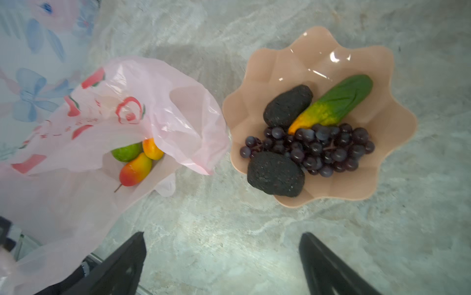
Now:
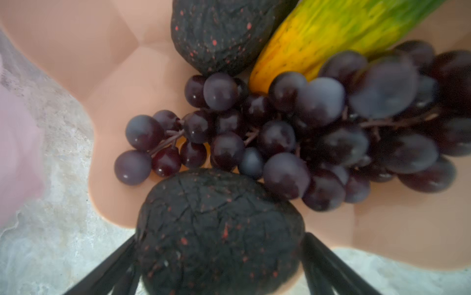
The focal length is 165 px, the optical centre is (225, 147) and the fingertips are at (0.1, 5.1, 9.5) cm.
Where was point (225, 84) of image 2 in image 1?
[279, 129]
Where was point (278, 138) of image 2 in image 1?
[296, 146]
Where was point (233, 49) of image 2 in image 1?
[283, 120]
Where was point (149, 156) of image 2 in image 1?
[250, 149]
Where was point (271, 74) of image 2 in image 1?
[295, 129]
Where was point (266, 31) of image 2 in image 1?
[294, 116]
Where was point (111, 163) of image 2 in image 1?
[238, 150]
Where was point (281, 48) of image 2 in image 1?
[300, 121]
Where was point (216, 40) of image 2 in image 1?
[278, 117]
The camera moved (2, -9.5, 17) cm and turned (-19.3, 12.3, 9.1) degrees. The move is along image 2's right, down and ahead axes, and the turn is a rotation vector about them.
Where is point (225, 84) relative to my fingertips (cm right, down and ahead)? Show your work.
Same point in image 1: (279, 129)
Lens distortion: small, but non-square pixels can throw off triangulation
Depth ≈ 8.7 cm
Right of the camera ≈ 0.0 cm
Down from the camera ≈ -3.1 cm
Offset = (right, down, depth) − fingertips = (0.0, -3.1, 8.7) − (0.1, 5.1, 9.5) = (-0.1, -8.2, -0.8) cm
Between the fingers? no
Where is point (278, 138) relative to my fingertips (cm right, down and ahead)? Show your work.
Same point in image 1: (296, 146)
Lens distortion: small
With the camera's turn undone = (296, 146) rotated by (19.3, -12.3, -9.1) degrees = (255, 81)
Disparity in y = 81 − 138 = -57 px
Pixels from centre = 81 − 147 = -66 px
Depth = (focal length × move down − pixels from centre × move ahead) ÷ disparity = (165 × (-9.5) − (-66) × 17) ÷ (-57) = (-1567.5 − (-1122)) ÷ (-57) = -445.5 ÷ (-57) = 7.8 cm
Right of the camera = (x − centre x) × depth ÷ focal length = (278 − 225) × 7.8 ÷ 165 = 2.5 cm
Down from the camera = (y − centre y) × depth ÷ focal length = (138 − 147) × 7.8 ÷ 165 = -0.4 cm
Offset = (right, down, depth) − fingertips = (2.5, -0.4, 7.8) − (0.1, 5.1, 9.5) = (2.4, -5.5, -1.7) cm
Between the fingers? no
